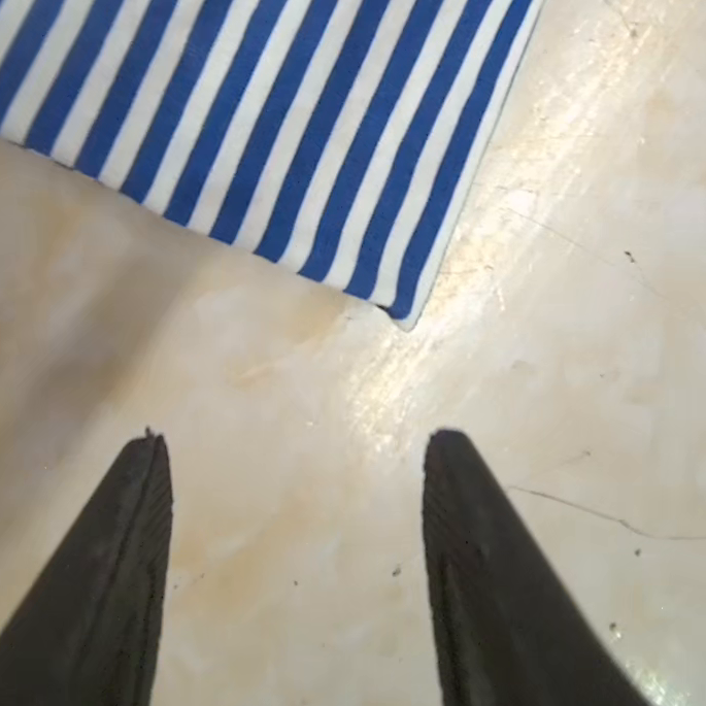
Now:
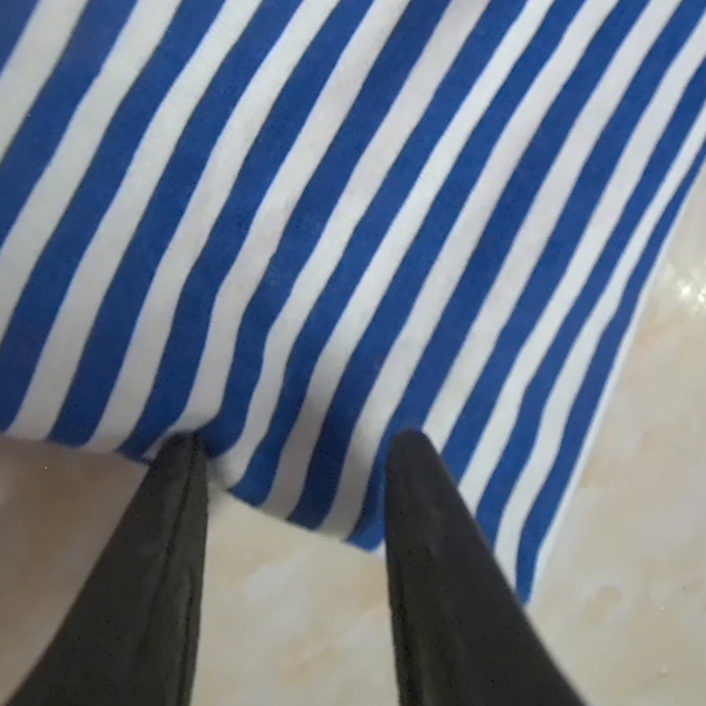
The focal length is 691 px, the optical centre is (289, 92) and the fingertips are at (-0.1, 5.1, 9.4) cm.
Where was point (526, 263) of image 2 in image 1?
[387, 46]
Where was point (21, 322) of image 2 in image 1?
[10, 61]
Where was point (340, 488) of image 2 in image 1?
[248, 215]
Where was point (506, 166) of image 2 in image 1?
out of view
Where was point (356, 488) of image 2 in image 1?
[260, 215]
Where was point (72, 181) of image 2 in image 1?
out of view
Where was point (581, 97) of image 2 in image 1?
out of view
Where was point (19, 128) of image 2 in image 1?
out of view
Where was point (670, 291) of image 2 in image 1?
[557, 107]
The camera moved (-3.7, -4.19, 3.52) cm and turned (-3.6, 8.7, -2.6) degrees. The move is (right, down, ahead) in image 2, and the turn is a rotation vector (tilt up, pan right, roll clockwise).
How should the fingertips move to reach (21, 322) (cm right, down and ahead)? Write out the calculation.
Same point in image 1: (10, 61)
Lens distortion: small
Corrected for the turn = (10, 61) rotated by (3.6, -8.7, 2.6) degrees = (-120, -3)
Shift in y = -3 − 322 = -325 px
Pixels from centre = -3 − 92 = -95 px
Depth = (focal length × move down − pixels from centre × move ahead) ÷ shift = (691 × (-4.19) − (-95) × 3.52) ÷ (-325) = (-2895.29 − (-334.4)) ÷ (-325) = -2560.89 ÷ (-325) = 7.9 cm
Right of the camera = (x − centre x) × depth ÷ focal length = (21 − 289) × 7.9 ÷ 691 = -3.1 cm
Down from the camera = (y − centre y) × depth ÷ focal length = (322 − 92) × 7.9 ÷ 691 = 2.6 cm
From the fingertips = (right, down, depth) − fingertips = (-3.1, 2.6, 7.9) − (-0.1, 5.1, 9.4) = (-3.0, -2.5, -1.5) cm
Between the fingers? no
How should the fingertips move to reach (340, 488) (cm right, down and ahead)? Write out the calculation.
Same point in image 1: (248, 215)
Lens distortion: small
Corrected for the turn = (248, 215) rotated by (3.6, -8.7, 2.6) degrees = (137, 168)
Shift in y = 168 − 488 = -320 px
Pixels from centre = 168 − 92 = 76 px
Depth = (focal length × move down − pixels from centre × move ahead) ÷ shift = (691 × (-4.19) − 76 × 3.52) ÷ (-320) = (-2895.29 − 267.52) ÷ (-320) = -3162.81 ÷ (-320) = 9.9 cm
Right of the camera ≈ 0.7 cm
Down from the camera ≈ 5.3 cm
From the fingertips = (right, down, depth) − fingertips = (0.7, 5.3, 9.9) − (-0.1, 5.1, 9.4) = (0.8, 0.2, 0.5) cm
Between the fingers? yes
